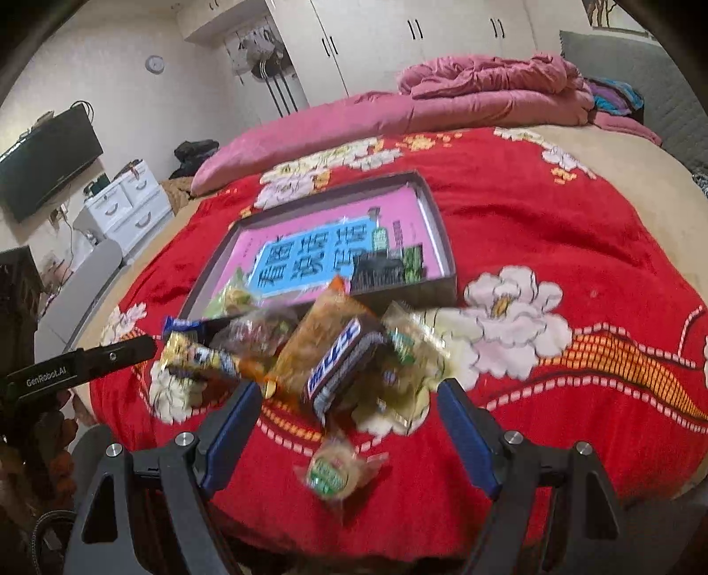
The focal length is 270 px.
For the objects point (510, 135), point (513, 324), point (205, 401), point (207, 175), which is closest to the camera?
point (513, 324)

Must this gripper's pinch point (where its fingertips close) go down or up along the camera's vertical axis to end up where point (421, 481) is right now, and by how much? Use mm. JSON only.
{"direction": "down", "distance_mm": 69}

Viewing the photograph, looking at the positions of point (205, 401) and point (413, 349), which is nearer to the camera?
point (413, 349)

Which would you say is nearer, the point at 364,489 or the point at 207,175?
the point at 364,489

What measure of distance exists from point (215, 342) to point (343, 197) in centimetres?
27.8

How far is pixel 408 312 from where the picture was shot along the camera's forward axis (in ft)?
0.67

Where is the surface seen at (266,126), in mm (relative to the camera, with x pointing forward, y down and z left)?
(723, -609, 281)

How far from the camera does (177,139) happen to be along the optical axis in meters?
1.73

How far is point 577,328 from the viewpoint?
15.4 centimetres

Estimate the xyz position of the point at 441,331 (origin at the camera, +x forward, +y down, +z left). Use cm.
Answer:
(19.8, 1.6, -6.9)

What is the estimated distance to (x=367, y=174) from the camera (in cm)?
42.1

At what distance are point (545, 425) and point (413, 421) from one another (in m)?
0.09

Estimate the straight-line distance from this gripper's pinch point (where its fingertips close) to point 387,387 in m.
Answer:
0.05

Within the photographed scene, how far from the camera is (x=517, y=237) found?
0.25 metres

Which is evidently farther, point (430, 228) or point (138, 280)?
point (138, 280)

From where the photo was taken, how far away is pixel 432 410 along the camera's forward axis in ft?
0.53

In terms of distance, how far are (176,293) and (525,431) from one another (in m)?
0.49

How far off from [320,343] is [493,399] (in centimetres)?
12.4

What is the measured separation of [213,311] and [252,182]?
1.546ft

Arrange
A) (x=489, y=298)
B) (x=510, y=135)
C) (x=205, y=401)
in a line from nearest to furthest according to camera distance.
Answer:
(x=489, y=298) → (x=205, y=401) → (x=510, y=135)

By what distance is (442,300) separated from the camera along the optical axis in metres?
0.21

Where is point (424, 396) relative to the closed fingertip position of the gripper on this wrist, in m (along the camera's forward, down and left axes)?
(0.041, 0.021, -0.048)

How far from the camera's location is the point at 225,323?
0.25 metres

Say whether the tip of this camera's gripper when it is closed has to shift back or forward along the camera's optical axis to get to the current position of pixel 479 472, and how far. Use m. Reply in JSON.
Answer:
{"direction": "back", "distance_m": 0.062}

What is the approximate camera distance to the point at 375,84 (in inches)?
74.40

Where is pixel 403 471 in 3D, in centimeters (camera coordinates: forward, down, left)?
(14.5, 10.1, -3.3)

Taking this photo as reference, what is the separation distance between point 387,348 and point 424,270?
0.11 m
